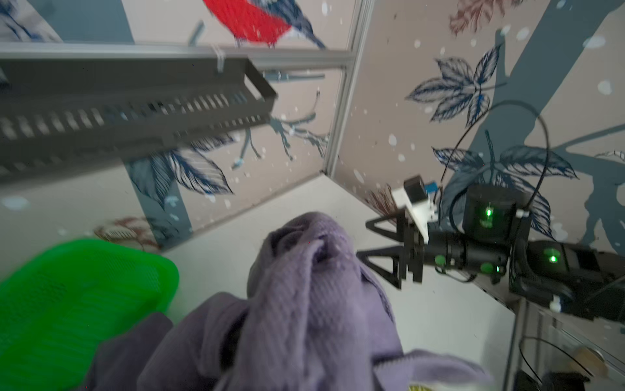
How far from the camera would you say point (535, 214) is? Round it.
52 cm.
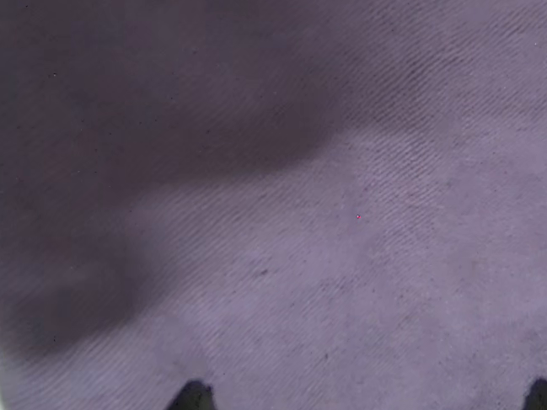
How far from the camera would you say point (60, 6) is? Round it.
11 cm.
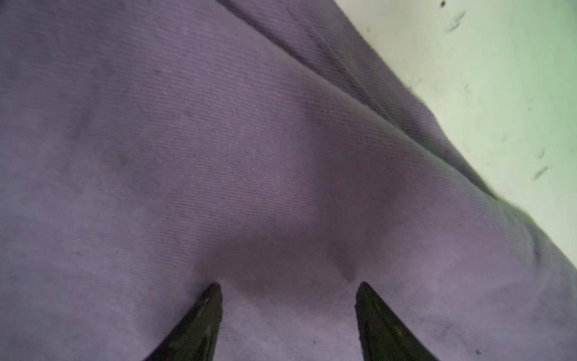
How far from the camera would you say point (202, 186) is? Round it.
9 cm.
